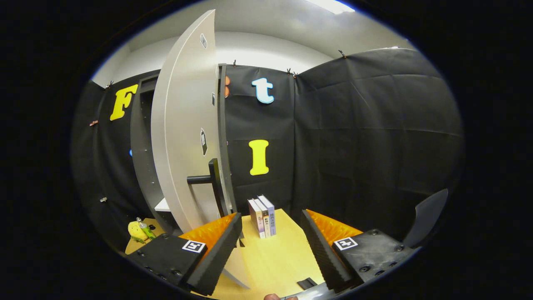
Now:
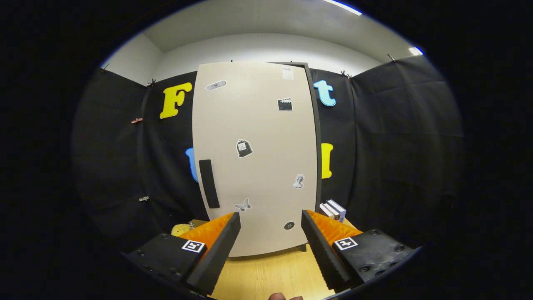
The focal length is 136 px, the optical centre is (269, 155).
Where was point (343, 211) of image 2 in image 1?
[271, 206]
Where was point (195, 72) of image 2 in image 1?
[147, 73]
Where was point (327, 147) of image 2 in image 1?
[261, 144]
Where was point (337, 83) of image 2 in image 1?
[280, 80]
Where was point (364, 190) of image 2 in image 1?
[305, 185]
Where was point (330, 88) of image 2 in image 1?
[270, 86]
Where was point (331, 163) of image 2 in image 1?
[267, 159]
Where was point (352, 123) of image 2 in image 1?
[291, 119]
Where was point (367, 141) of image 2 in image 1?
[305, 137]
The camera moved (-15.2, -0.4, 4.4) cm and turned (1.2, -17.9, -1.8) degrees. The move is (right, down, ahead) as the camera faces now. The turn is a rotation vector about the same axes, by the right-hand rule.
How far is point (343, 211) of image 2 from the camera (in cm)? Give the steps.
Match in image 1: (271, 206)
Lens distortion: too large to triangulate
Depth ~ 49.8 cm
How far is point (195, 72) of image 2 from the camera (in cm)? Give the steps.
Match in image 1: (147, 73)
Lens distortion: too large to triangulate
Depth ~ 77.2 cm
